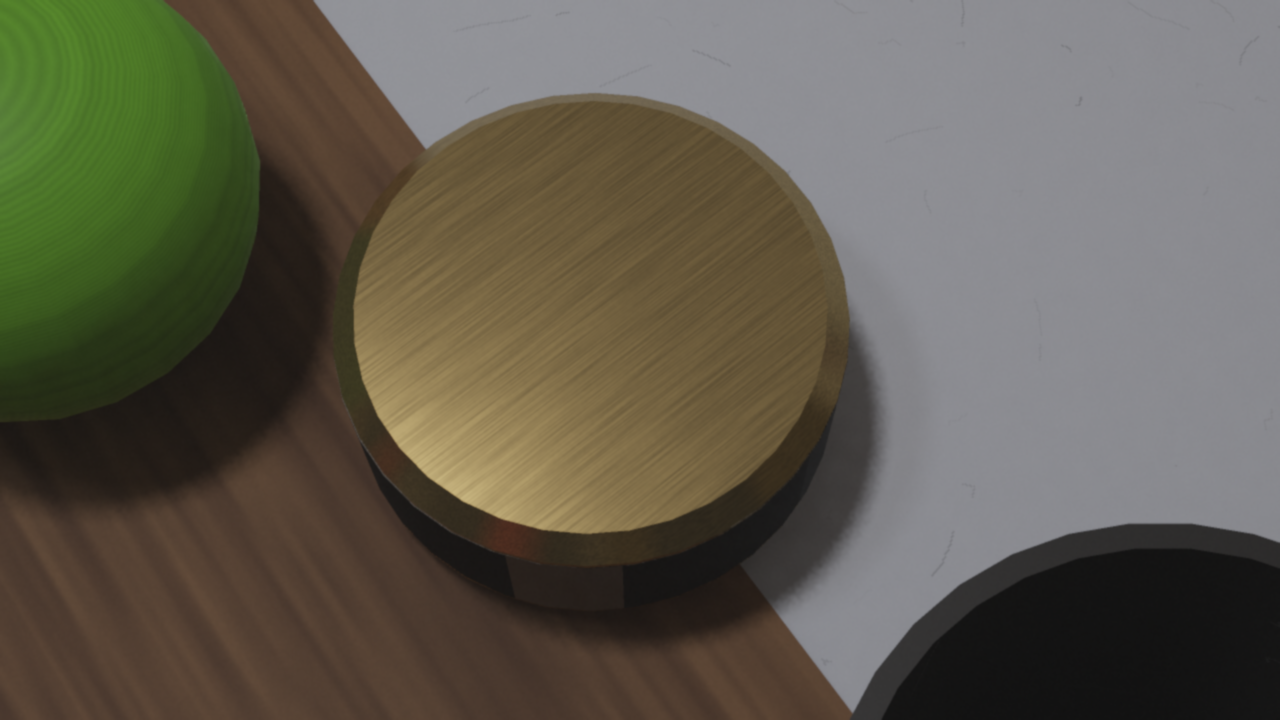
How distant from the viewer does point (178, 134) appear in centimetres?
28.6

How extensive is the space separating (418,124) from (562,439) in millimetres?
91

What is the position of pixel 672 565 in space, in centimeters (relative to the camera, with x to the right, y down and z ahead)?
(0.5, 3.3, 29.5)

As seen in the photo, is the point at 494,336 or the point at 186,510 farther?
the point at 186,510

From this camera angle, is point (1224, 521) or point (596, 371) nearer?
point (596, 371)

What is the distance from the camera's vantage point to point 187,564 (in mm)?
320

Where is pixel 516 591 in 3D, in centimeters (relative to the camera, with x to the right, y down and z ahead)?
(-2.1, 3.9, 30.8)

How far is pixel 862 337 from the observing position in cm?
33.8

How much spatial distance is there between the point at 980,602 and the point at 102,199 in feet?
0.482

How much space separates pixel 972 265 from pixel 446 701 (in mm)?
125

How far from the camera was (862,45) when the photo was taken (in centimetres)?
36.2

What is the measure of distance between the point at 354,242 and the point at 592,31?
0.080m

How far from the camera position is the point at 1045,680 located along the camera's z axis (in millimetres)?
246

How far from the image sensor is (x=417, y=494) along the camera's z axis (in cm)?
29.1

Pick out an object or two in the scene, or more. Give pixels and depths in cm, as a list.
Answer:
- can [592, 349]: 29.7 cm

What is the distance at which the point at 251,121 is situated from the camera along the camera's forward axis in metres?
0.354

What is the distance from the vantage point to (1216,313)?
13.36 inches

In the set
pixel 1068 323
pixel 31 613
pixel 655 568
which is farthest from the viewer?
pixel 1068 323
